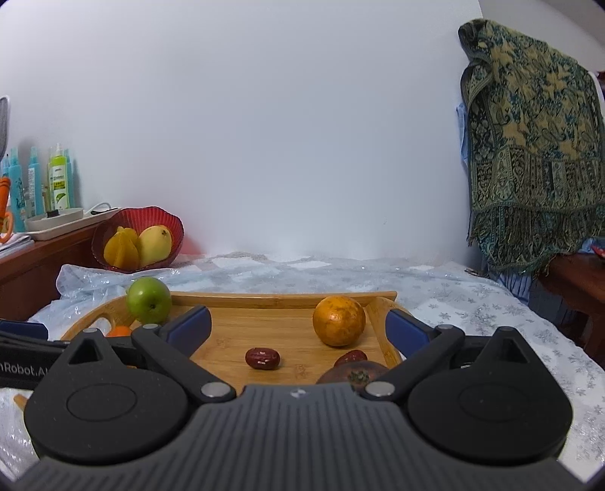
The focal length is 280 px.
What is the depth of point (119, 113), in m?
0.617
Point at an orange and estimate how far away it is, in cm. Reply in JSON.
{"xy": [339, 319], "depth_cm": 25.6}
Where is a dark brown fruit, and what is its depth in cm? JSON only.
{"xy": [261, 358], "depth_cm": 23.5}
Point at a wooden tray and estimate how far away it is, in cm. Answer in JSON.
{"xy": [244, 321], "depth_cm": 32.4}
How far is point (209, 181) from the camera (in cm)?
66.2
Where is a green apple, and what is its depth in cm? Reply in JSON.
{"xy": [148, 297], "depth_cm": 28.7}
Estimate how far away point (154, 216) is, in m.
0.618
